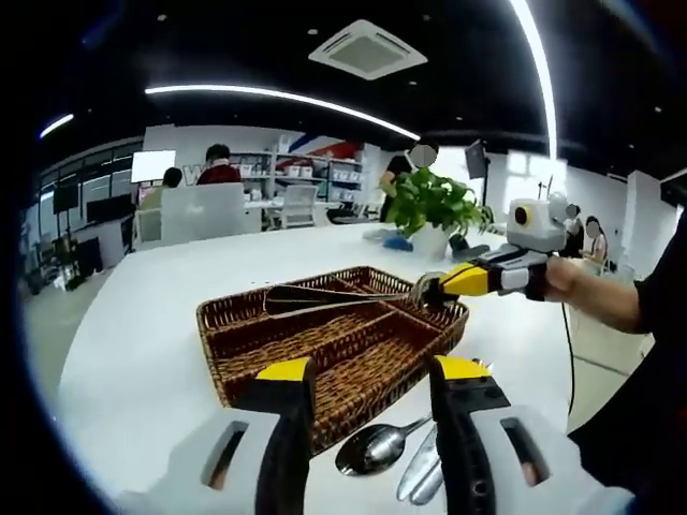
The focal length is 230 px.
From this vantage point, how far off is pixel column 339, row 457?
0.14 m

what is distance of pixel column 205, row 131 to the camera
3.00 m

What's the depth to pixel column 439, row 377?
0.09 m

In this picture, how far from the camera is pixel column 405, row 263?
0.69 m

